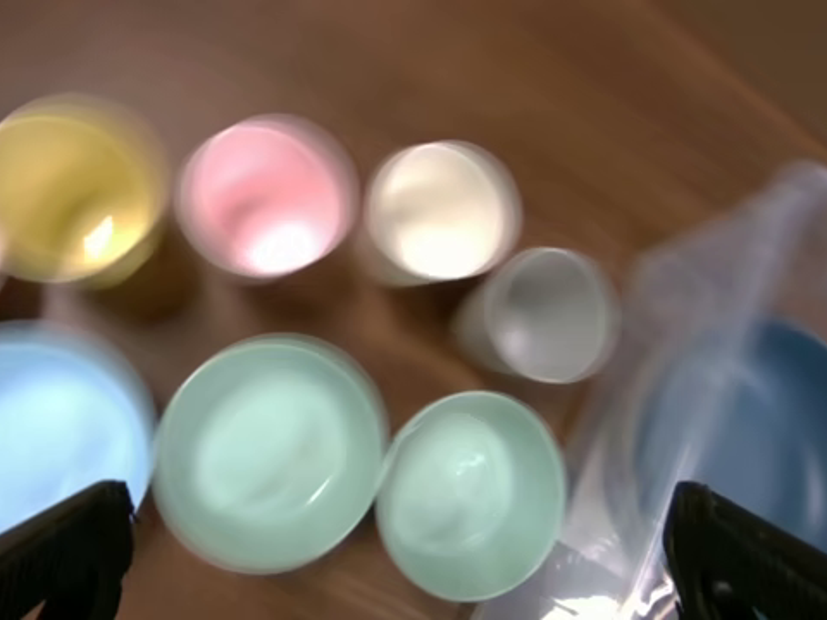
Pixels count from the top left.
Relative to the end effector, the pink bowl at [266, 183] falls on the left.
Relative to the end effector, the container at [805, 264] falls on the right.
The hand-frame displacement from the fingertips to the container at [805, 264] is 27.2 cm to the right, 6.4 cm down and 28.1 cm forward.
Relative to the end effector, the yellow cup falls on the left.
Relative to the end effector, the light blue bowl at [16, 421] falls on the left.
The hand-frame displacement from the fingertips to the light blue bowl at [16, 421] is 21.1 cm to the left, 11.4 cm down and 17.4 cm forward.
